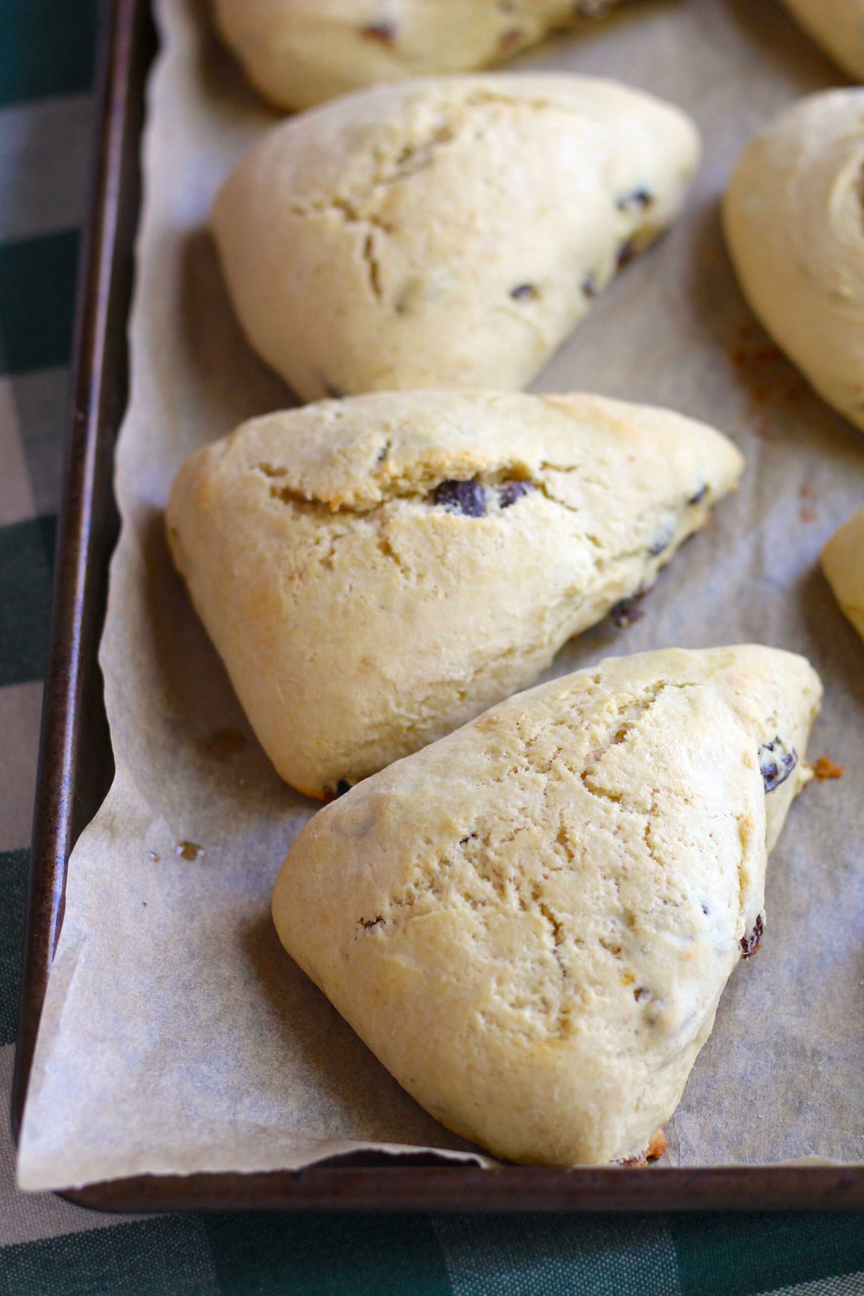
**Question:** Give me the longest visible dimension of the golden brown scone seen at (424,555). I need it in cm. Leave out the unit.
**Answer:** 9.5

